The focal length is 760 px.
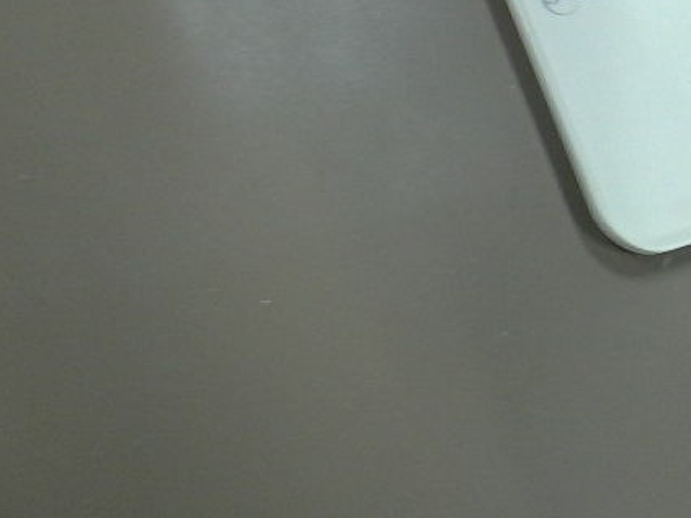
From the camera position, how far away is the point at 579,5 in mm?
455

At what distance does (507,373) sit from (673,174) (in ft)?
0.550

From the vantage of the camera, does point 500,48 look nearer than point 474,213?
No

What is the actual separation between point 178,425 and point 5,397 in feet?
0.218

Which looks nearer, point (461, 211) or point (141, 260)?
point (141, 260)

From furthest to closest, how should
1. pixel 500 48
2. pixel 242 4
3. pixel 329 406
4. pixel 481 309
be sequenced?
pixel 500 48 > pixel 242 4 > pixel 481 309 > pixel 329 406

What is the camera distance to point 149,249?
34.4cm

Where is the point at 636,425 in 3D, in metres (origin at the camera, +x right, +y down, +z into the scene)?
(0.146, 0.084, 0.369)

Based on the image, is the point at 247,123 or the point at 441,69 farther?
the point at 441,69

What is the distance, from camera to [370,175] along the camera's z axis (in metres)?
0.383

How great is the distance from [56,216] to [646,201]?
303mm

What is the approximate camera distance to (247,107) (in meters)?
0.380

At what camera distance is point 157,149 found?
1.185 feet

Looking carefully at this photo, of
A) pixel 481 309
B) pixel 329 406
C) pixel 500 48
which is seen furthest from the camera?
pixel 500 48

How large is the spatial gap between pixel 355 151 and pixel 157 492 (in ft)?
0.605

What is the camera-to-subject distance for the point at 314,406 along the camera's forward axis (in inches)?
13.23

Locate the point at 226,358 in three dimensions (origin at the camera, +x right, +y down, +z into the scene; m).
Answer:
(-0.051, 0.043, 0.335)

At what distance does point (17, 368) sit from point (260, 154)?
5.60 inches

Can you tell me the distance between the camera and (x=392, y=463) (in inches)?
13.17

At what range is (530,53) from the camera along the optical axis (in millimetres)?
430

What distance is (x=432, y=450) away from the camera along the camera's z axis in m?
0.341

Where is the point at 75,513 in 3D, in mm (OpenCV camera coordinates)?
(-104, 99, 300)

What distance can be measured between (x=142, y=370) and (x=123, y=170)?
0.092 m
